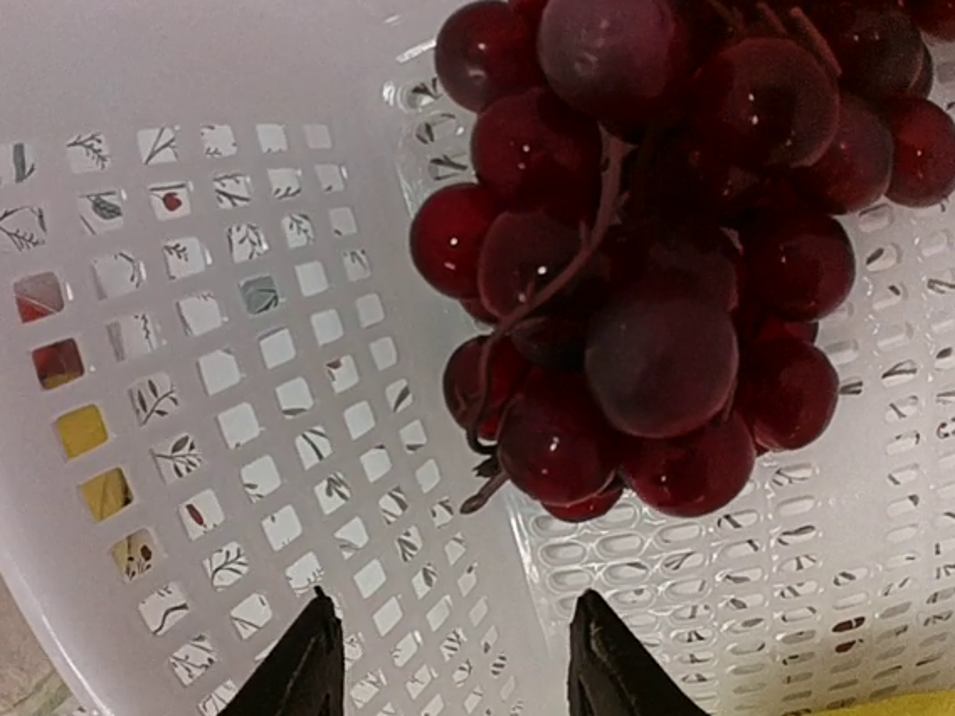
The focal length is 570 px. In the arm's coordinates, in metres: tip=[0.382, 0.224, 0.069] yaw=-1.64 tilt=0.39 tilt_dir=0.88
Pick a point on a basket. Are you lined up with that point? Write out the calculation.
Basket: pixel (184, 131)
Where the gripper would land: (521, 477)
Offset right in the picture ≈ -0.049 m
Offset up in the picture ≈ 0.087 m
Picture right, in the arm's axes = (cos(yaw), sin(yaw)) = (cos(-1.64), sin(-1.64)) = (-0.069, -0.998)
Picture up, in the arm's axes = (-sin(yaw), cos(yaw)) = (0.998, -0.069)
Move = offset right × picture right + offset up × picture up = -0.049 × (-0.069, -0.998) + 0.087 × (0.998, -0.069) = (0.090, 0.043) m
Goal = tip + move = (0.382, 0.224) + (0.090, 0.043) = (0.472, 0.267) m
Length of the move = √(0.090² + 0.043²) = 0.100 m
Lined up (within 0.02 m)? 0.100 ≥ 0.02, so no
